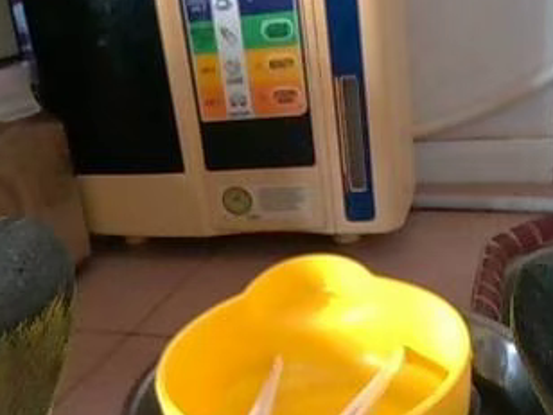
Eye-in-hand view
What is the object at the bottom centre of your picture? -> a scalloped plastic container
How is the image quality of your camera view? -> The image is somewhat soft and grainy, with fine text hard to read.
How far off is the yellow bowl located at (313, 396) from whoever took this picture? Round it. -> 11 inches.
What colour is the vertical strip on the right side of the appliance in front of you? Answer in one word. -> Blue
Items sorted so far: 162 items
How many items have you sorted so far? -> 162 items
